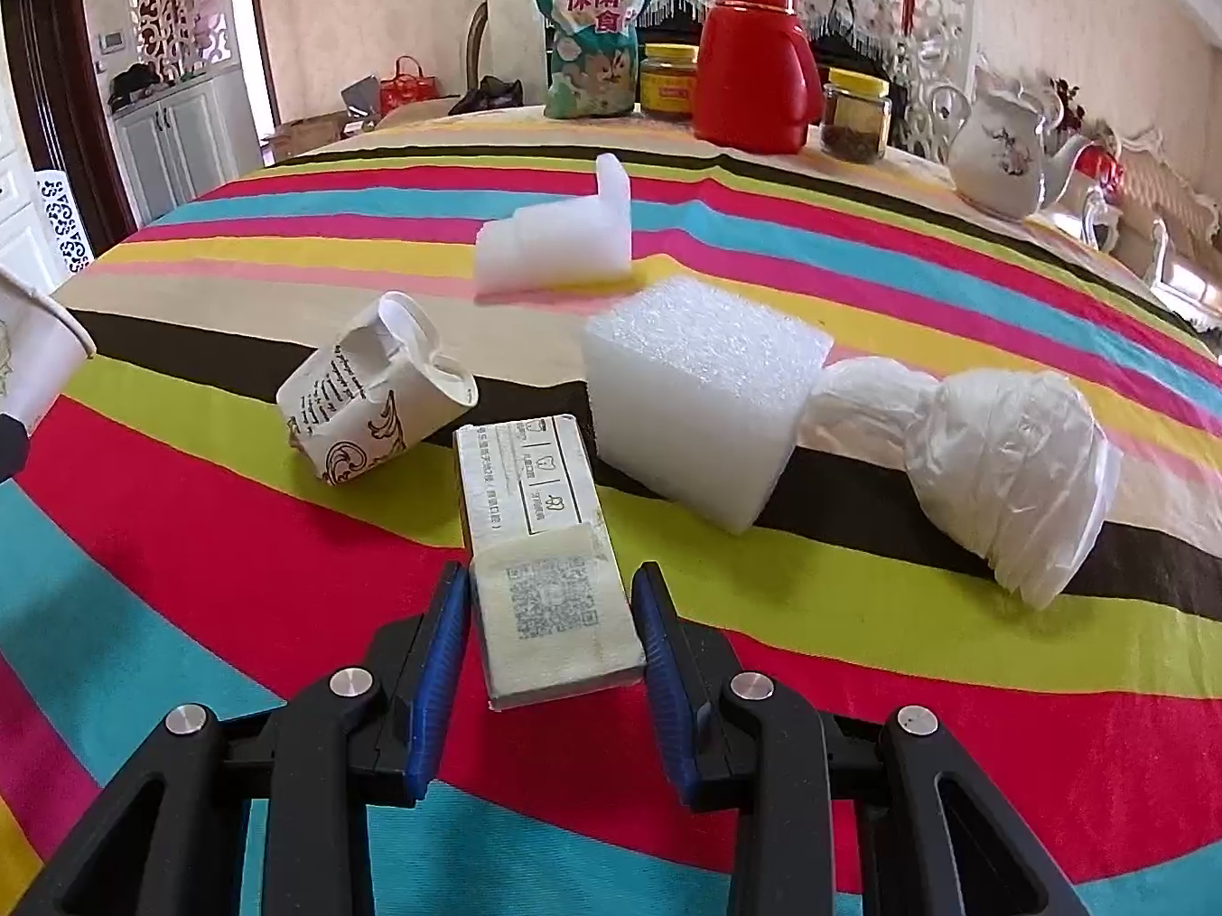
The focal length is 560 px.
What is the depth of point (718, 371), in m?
0.155
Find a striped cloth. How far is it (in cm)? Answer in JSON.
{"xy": [166, 557], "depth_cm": 17.3}
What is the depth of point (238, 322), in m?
0.300
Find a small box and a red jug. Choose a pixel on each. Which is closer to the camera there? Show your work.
Small box: pixel (553, 614), depth ≈ 11.2 cm
Red jug: pixel (759, 85), depth ≈ 47.7 cm
Depths: 11.2 < 47.7
Answer: small box
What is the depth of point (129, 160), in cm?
228.9
